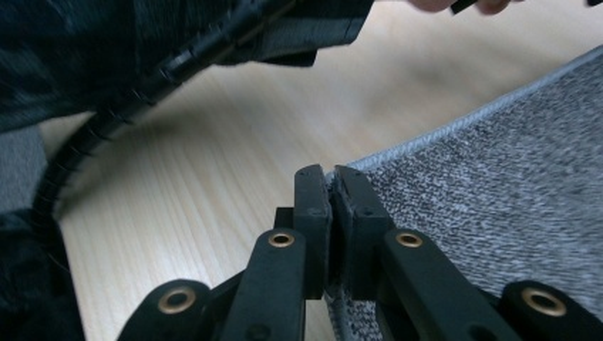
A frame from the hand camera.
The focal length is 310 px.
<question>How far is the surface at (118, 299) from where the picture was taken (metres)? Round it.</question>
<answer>0.14 metres</answer>
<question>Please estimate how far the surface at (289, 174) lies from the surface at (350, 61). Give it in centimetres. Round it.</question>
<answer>11 centimetres</answer>
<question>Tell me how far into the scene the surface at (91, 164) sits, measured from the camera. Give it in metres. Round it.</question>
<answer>0.17 metres</answer>
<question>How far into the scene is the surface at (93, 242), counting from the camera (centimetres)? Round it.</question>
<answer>15 centimetres</answer>
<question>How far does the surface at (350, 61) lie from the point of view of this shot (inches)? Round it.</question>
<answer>9 inches</answer>
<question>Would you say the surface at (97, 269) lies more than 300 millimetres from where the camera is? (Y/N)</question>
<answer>N</answer>
